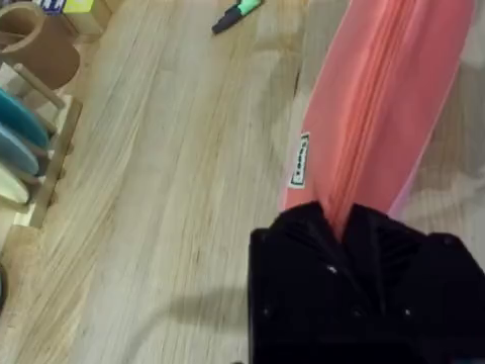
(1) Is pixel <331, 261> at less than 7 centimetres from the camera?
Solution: No
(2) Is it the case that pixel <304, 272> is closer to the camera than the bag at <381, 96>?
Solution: Yes
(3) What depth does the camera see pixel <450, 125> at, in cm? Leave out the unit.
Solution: 29.5
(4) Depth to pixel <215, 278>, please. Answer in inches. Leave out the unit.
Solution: 11.0
